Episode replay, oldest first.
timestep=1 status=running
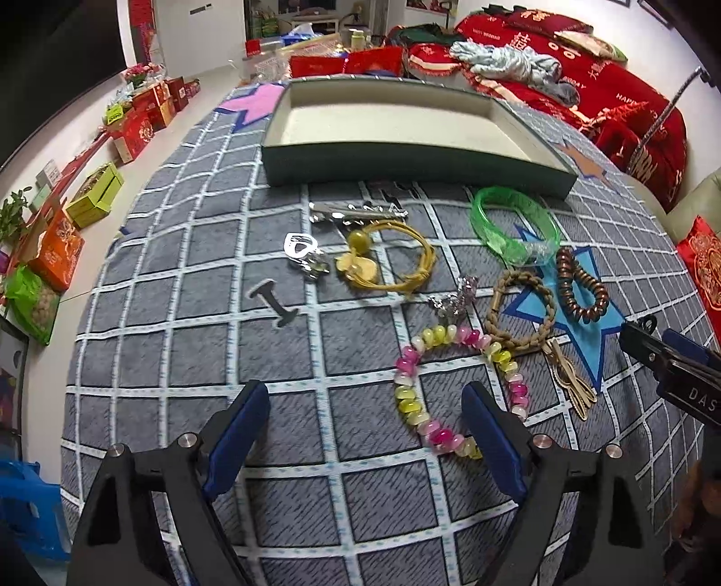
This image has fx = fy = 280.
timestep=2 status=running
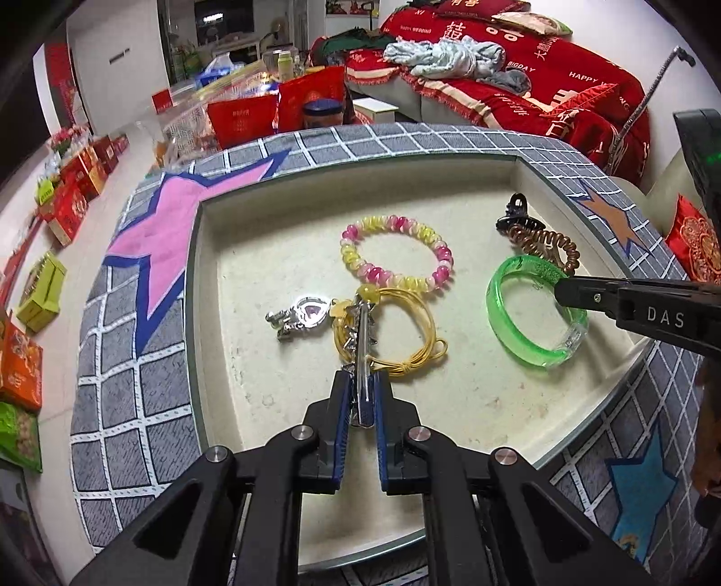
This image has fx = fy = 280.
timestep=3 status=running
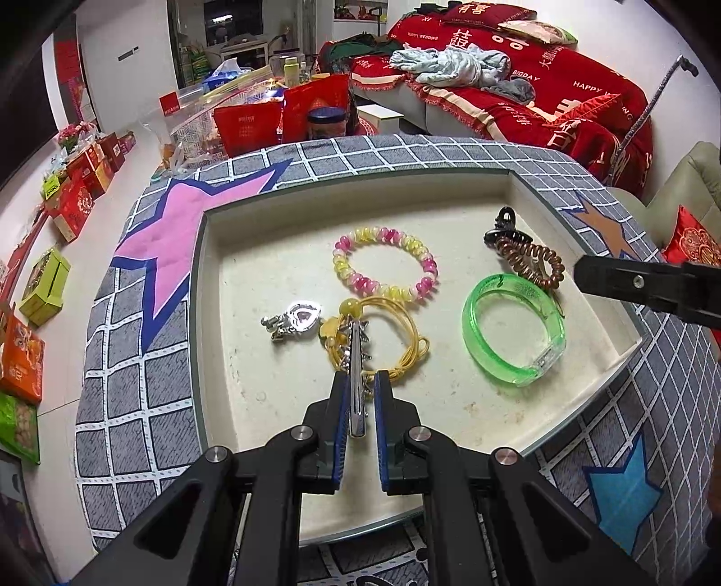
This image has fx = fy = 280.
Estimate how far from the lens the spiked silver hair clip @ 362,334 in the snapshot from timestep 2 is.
~137 mm

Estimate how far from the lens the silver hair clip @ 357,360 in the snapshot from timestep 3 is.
~139 mm

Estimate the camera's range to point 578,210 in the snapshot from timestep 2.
~180 mm

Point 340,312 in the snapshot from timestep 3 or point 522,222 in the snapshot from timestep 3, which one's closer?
Point 340,312 in the snapshot from timestep 3

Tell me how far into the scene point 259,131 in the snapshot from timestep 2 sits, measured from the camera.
~482 mm

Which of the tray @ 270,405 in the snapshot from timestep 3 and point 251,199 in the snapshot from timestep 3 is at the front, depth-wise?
The tray @ 270,405 in the snapshot from timestep 3

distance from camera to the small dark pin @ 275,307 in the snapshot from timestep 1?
~142 mm

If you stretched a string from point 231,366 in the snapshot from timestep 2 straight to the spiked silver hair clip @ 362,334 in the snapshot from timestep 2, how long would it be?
~72 mm

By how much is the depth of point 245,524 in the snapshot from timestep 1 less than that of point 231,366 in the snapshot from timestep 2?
48 mm

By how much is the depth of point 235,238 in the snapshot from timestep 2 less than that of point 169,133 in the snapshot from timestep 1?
1281 mm

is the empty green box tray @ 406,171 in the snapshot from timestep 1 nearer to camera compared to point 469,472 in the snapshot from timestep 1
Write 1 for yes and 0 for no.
0

